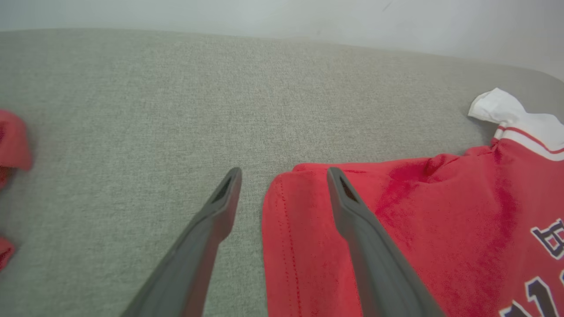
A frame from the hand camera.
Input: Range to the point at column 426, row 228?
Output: 13.1 cm.
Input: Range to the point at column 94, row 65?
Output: 18.0 cm.
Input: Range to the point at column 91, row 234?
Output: 11.3 cm.
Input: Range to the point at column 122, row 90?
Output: 16.7 cm.
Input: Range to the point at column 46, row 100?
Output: 15.3 cm.
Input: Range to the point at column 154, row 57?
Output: 19.7 cm.
